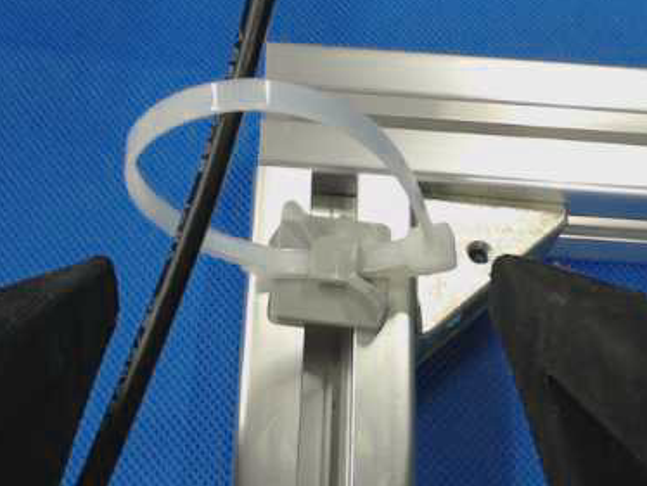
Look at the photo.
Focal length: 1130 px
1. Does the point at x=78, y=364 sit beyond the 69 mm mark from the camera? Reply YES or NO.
YES.
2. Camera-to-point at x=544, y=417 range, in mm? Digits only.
119
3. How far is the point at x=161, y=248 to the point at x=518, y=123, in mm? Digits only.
76
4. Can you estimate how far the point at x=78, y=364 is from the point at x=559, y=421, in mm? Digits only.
51
